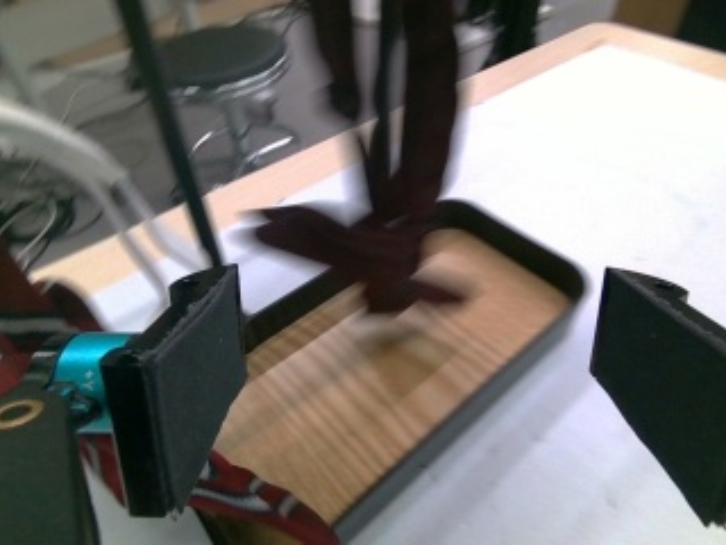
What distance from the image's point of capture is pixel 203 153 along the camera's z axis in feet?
4.651

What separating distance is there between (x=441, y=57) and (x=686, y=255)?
0.666ft

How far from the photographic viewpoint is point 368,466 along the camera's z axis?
0.654 feet

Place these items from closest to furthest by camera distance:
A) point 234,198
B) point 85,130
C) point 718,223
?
point 718,223 < point 234,198 < point 85,130

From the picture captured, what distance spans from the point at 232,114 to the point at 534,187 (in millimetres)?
1028

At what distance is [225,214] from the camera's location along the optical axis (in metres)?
0.356

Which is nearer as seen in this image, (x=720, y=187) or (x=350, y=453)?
(x=350, y=453)

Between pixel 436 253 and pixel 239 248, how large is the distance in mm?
124

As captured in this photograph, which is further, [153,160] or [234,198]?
[153,160]

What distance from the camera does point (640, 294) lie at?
87mm

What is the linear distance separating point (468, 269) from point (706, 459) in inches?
8.01

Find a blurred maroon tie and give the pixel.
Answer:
(389, 257)

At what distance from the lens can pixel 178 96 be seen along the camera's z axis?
3.295ft

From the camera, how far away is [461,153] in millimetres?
368

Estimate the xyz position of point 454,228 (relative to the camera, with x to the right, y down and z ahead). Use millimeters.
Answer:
(55, -26, 292)

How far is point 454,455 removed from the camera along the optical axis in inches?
8.25

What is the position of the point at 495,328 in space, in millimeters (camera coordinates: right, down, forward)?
(66, 28, 245)

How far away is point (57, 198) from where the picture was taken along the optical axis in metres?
1.390
